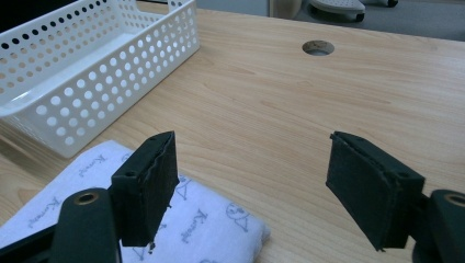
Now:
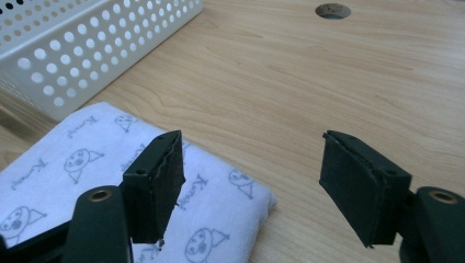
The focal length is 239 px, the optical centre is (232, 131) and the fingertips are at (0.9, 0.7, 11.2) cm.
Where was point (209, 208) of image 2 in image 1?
[209, 241]
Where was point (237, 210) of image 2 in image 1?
[234, 243]
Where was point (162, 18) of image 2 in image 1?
[163, 58]
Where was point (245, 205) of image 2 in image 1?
[240, 238]
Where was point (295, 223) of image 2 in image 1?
[287, 251]
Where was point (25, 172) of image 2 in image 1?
[41, 210]
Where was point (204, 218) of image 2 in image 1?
[204, 250]
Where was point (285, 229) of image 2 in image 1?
[278, 258]
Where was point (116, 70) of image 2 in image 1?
[121, 108]
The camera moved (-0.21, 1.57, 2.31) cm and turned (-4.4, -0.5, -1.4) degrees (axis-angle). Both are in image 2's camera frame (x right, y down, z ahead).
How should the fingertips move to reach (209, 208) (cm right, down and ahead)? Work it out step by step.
Match in image 1: (209, 241)
Lens distortion: small
With the camera's turn undone = (209, 241) rotated by (4.4, 0.5, 1.4) degrees = (209, 219)
Shift in y = 219 - 208 = 11 px
Pixels from centre = 219 - 131 = 88 px
Depth = (focal length * move down - pixels from centre * move ahead) / shift = (239 * 1.57 - 88 * 2.31) / 11 = (375.23 - 203.28) / 11 = 171.95 / 11 = 15.6 cm
Right of the camera = (x - centre x) * depth / focal length = (209 - 232) * 15.6 / 239 = -1.5 cm
Down from the camera = (y - centre y) * depth / focal length = (208 - 131) * 15.6 / 239 = 5.0 cm
Offset = (right, down, depth) - fingertips = (-1.5, 5.0, 15.6) - (0.9, 0.7, 11.2) = (-2.4, 4.3, 4.4) cm
If I closed now, would that point be between the fingertips? no
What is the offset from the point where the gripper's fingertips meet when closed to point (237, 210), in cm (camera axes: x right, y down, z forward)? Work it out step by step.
Match in image 1: (234, 243)
Lens distortion: small
With the camera's turn undone = (234, 243) rotated by (4.4, 0.5, 1.4) degrees = (234, 221)
Shift in y = 221 - 210 = 11 px
Pixels from centre = 221 - 131 = 90 px
Depth = (focal length * move down - pixels from centre * move ahead) / shift = (239 * 1.57 - 90 * 2.31) / 11 = (375.23 - 207.9) / 11 = 167.33 / 11 = 15.2 cm
Right of the camera = (x - centre x) * depth / focal length = (237 - 232) * 15.2 / 239 = 0.3 cm
Down from the camera = (y - centre y) * depth / focal length = (210 - 131) * 15.2 / 239 = 5.0 cm
Offset = (right, down, depth) - fingertips = (0.3, 5.0, 15.2) - (0.9, 0.7, 11.2) = (-0.6, 4.3, 4.0) cm
If I closed now, would that point be between the fingertips? no
